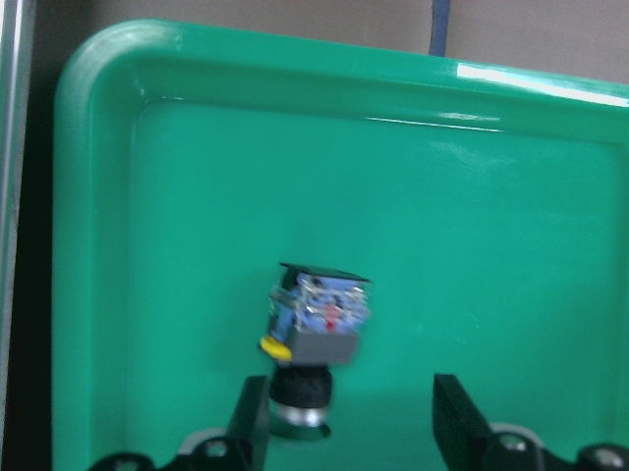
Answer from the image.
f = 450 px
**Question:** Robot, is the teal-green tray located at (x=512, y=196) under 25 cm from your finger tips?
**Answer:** Yes.

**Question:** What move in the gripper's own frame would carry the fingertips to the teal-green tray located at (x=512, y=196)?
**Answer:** Right 9.6 cm, up 7.1 cm, forward 9.8 cm.

